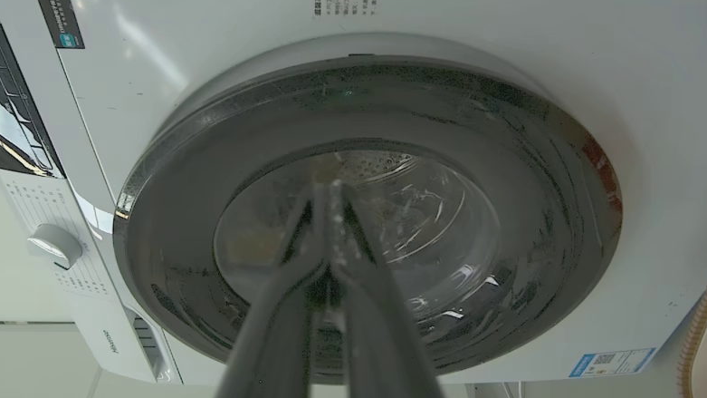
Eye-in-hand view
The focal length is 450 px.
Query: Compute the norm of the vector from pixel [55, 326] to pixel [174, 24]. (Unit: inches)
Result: roughly 60 inches
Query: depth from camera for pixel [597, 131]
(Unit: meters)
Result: roughly 0.42 meters
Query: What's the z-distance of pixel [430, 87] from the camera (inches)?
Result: roughly 12 inches
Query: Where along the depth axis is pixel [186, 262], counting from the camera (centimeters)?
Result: roughly 45 centimeters
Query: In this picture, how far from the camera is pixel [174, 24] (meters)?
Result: roughly 0.32 meters
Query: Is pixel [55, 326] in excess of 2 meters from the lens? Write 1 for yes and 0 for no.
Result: 0
